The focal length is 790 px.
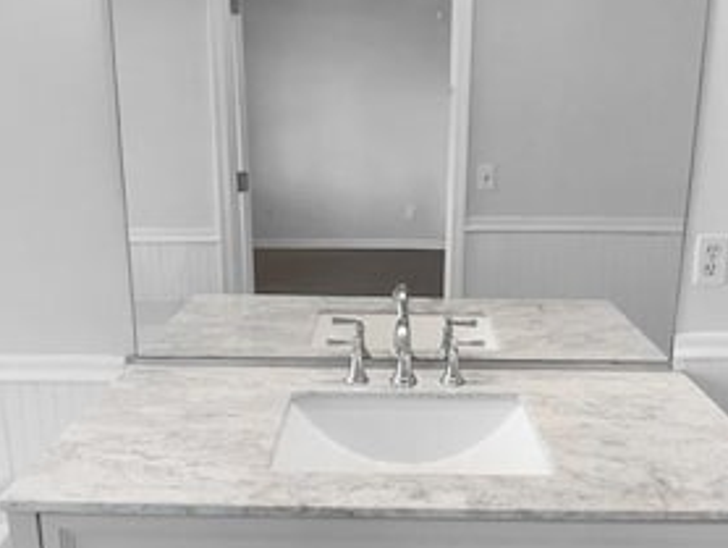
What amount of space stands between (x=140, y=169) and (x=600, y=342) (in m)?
0.99

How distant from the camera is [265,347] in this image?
1.60 metres

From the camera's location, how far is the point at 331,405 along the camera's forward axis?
1.45 m

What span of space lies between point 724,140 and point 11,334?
1.51 m

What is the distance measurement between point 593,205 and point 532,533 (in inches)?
28.9

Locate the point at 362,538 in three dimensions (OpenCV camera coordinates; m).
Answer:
(0.00, 0.37, 1.08)

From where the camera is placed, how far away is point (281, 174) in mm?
1528

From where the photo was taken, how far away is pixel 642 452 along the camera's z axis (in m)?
1.21

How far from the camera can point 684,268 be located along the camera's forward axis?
1.59 metres

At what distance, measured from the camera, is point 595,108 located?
5.01ft

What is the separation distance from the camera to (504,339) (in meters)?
1.59

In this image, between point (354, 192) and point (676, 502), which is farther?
point (354, 192)

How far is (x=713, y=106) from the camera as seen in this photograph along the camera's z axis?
5.00ft

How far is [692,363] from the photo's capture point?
1.63m

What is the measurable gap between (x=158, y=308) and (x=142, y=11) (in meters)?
0.58

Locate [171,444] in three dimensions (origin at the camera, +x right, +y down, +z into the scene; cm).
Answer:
(-30, 27, 124)

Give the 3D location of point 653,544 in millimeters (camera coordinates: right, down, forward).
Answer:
(403, 376, 1058)

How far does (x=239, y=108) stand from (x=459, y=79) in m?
0.42

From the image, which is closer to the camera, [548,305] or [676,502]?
[676,502]

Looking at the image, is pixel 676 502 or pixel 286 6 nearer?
pixel 676 502

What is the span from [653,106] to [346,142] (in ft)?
1.96
